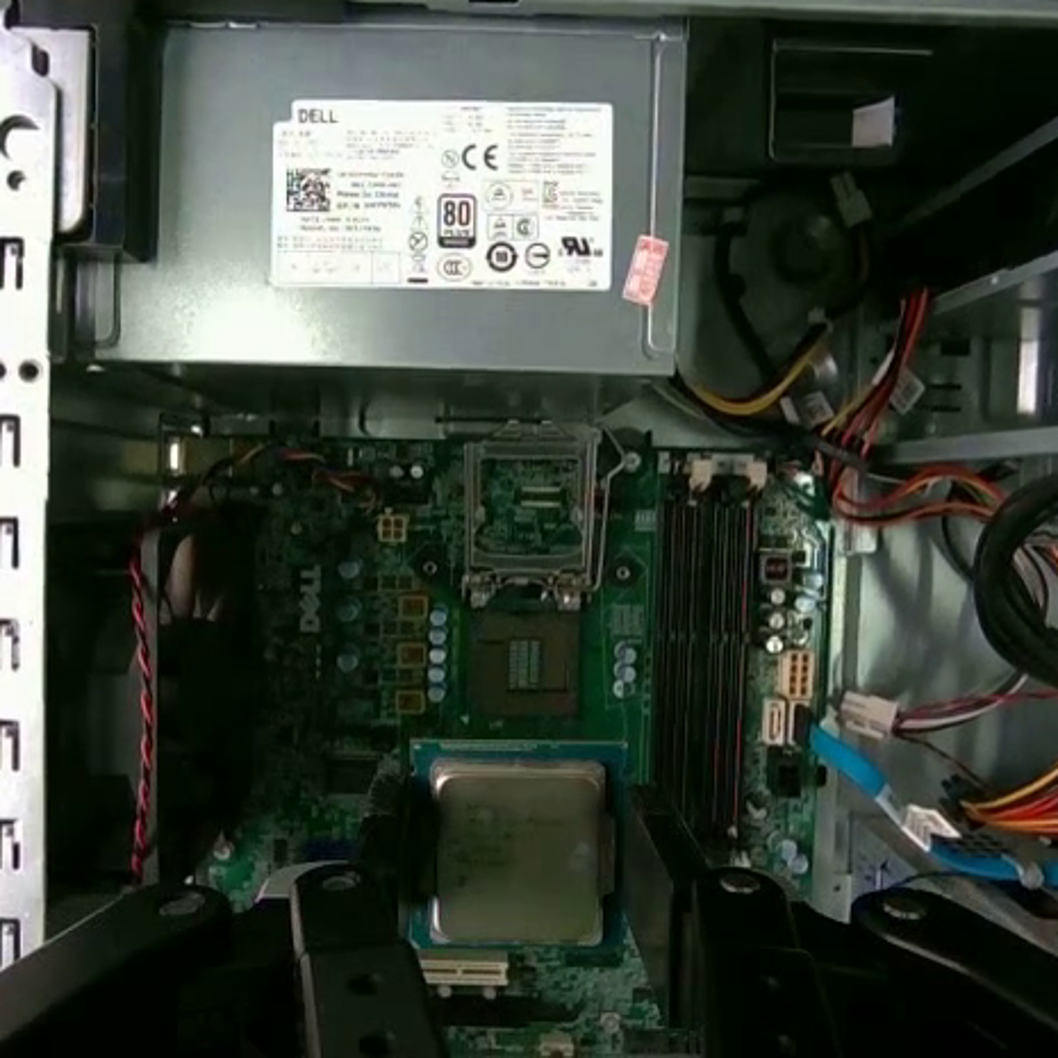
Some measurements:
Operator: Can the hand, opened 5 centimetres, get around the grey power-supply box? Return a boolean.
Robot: false
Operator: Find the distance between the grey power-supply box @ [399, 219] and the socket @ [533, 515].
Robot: ~16.2 centimetres
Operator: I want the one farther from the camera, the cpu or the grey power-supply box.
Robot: the grey power-supply box
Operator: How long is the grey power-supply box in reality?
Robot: ~11.8 centimetres
